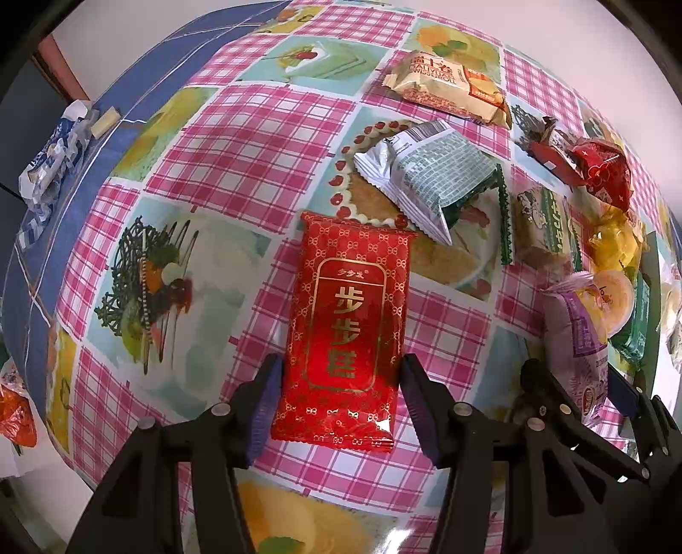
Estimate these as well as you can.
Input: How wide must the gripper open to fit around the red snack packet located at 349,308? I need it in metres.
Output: 0.053 m.
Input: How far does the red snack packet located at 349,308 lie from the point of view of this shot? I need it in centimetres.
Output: 12.0 cm.
